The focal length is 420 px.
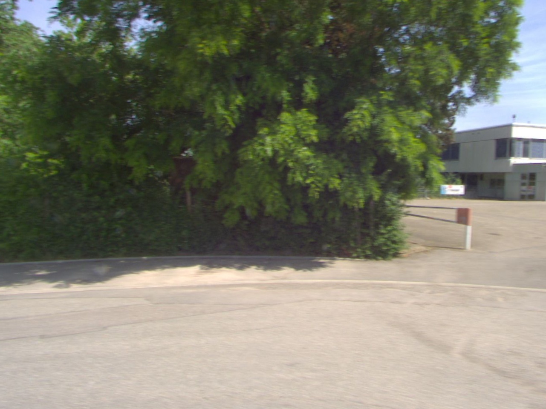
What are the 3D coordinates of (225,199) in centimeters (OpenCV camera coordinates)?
(-110, -11, 1006)

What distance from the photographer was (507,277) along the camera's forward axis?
7431 mm

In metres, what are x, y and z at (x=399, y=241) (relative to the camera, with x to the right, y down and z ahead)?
(2.94, 0.84, 9.48)

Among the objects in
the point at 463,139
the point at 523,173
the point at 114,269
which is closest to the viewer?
the point at 114,269

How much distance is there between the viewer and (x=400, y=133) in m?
8.07

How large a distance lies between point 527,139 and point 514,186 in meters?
5.39

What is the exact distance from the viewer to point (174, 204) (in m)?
10.2

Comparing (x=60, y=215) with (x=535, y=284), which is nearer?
(x=535, y=284)

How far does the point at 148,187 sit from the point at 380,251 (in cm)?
565

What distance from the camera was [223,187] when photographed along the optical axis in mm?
10026

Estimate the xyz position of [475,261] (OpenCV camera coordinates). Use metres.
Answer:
(4.47, 1.21, 8.87)

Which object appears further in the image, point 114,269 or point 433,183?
point 433,183

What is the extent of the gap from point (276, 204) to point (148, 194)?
10.5 ft

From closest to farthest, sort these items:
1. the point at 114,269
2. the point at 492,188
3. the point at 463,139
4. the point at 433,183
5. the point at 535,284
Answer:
1. the point at 535,284
2. the point at 114,269
3. the point at 433,183
4. the point at 492,188
5. the point at 463,139

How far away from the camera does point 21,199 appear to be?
32.3ft

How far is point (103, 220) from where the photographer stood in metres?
9.85

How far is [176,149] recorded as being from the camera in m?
9.73

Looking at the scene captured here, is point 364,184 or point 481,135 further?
point 481,135

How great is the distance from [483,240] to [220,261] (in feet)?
25.3

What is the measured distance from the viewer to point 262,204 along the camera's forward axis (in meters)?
10.1

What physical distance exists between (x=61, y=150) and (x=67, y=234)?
6.55ft

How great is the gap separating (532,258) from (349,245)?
13.5 feet

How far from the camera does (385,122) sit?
783cm
